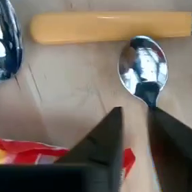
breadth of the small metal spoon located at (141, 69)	0.030 metres
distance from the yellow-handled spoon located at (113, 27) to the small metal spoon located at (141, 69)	0.031 metres
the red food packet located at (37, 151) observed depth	0.141 metres
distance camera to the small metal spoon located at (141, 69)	0.122 metres
